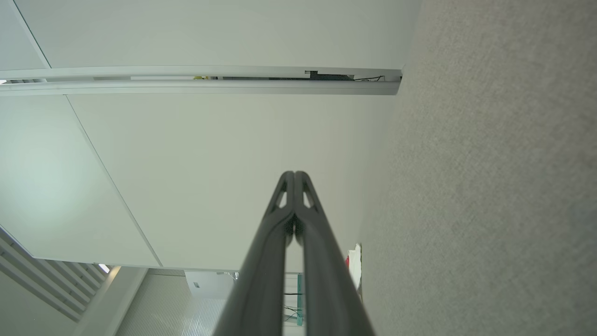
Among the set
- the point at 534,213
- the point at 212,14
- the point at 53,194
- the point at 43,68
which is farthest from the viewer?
the point at 53,194

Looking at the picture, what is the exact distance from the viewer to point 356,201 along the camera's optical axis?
0.905 m

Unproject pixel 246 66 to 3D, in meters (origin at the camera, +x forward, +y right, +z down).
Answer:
(0.628, -0.140, -0.271)

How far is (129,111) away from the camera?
69.3cm

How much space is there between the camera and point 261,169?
2.705ft

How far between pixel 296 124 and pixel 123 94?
1.701 ft

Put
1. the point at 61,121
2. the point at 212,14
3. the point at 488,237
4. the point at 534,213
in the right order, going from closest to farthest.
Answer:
the point at 534,213 < the point at 488,237 < the point at 212,14 < the point at 61,121

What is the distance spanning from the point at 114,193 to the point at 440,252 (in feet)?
3.652

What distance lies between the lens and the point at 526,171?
13.1 centimetres

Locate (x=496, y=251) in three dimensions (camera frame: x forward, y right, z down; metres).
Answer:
(0.150, 0.136, 0.059)

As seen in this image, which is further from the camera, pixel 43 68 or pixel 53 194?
pixel 53 194

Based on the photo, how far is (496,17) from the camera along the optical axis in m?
0.155

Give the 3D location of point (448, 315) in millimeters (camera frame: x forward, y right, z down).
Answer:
(196, 135, 134)

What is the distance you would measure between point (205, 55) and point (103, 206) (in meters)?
0.819

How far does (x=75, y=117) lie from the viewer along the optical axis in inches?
27.85

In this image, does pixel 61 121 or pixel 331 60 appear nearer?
pixel 331 60

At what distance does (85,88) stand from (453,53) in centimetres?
88.3

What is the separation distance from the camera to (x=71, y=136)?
0.750 meters

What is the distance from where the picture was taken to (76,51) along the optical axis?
59.7 cm

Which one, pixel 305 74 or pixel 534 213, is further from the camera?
pixel 305 74

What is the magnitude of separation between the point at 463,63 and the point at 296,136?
57.1 cm

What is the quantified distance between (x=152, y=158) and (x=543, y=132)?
94.0cm

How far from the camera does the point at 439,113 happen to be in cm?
22.6
